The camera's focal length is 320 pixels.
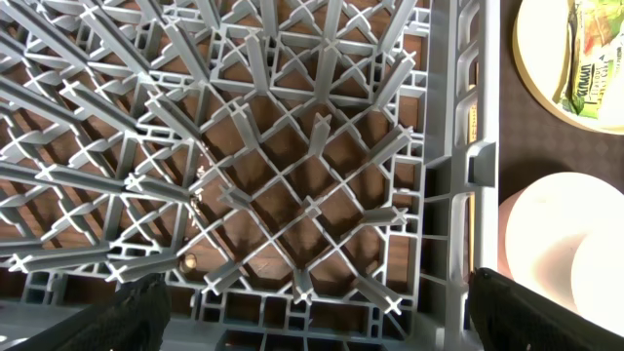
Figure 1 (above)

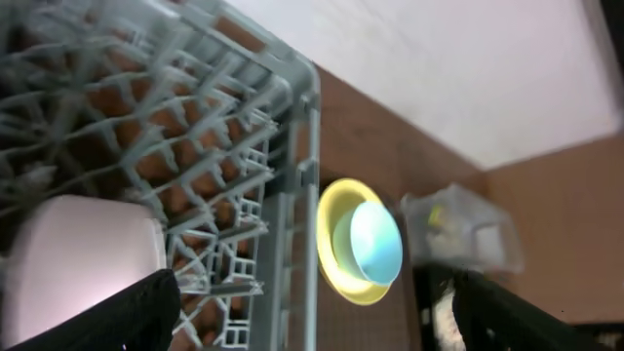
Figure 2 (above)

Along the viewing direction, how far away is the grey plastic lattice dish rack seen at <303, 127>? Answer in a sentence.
Relative to the camera, the grey plastic lattice dish rack seen at <303, 127> sits at a depth of 14.9 inches.

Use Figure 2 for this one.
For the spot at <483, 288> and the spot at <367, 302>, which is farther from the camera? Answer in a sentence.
When the spot at <483, 288> and the spot at <367, 302> are compared by camera distance, the farther is the spot at <367, 302>.

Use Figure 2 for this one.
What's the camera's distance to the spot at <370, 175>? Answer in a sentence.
From the lens, the spot at <370, 175> is about 23.2 inches away.

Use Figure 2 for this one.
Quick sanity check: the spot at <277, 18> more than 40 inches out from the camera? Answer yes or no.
No

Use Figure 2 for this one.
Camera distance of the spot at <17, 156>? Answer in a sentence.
In camera coordinates, the spot at <17, 156> has a depth of 9.4 inches.

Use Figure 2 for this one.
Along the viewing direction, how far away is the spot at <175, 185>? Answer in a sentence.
The spot at <175, 185> lies at roughly 12.6 inches from the camera.

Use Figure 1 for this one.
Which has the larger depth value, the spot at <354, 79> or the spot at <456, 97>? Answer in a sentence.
Between the spot at <354, 79> and the spot at <456, 97>, the greater distance from the camera belongs to the spot at <354, 79>.

